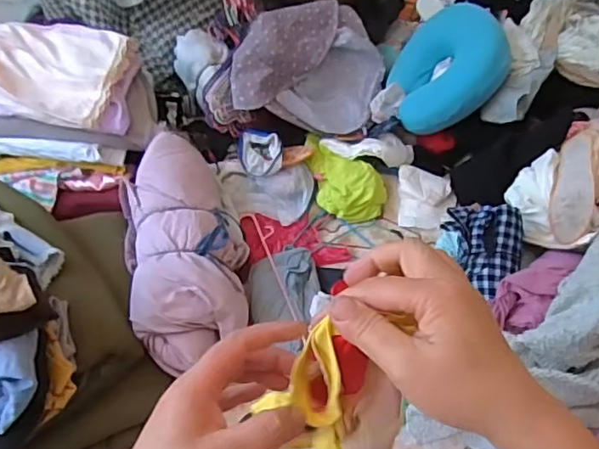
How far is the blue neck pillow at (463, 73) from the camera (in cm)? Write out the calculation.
Endpoints: (397, 117), (508, 40)
Physical size ≈ 30.6 cm
Apparent size = √((508 - 397)² + (117 - 40)²) = 135 px
Focal length ≈ 560 px
Depth = focal length × physical size / apparent size = 560 × 30.6 / 135 = 126.9 cm
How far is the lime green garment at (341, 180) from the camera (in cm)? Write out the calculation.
Endpoints: (306, 161), (386, 201)
Physical size ≈ 19.4 cm
Apparent size = √((386 - 306)² + (201 - 161)²) = 89 px
Depth = focal length × physical size / apparent size = 560 × 19.4 / 89 = 122.1 cm
